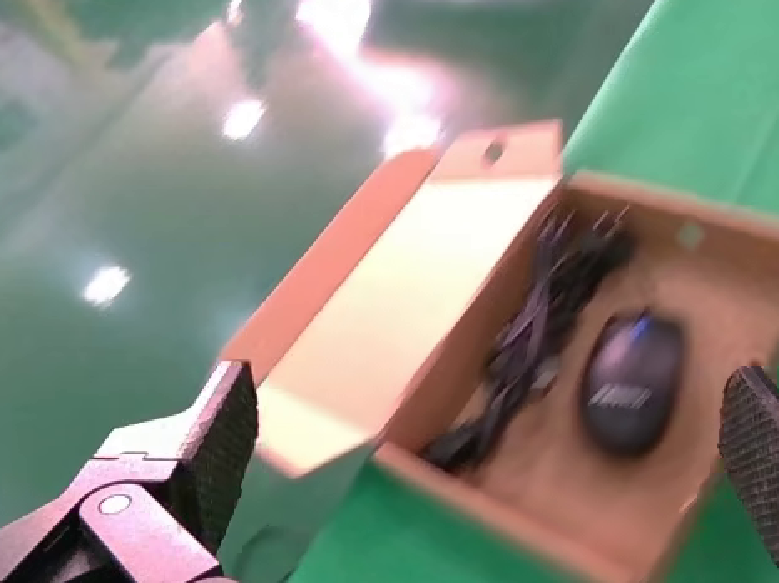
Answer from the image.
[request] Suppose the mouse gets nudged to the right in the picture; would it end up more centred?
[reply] no
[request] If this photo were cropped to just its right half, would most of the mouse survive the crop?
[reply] yes
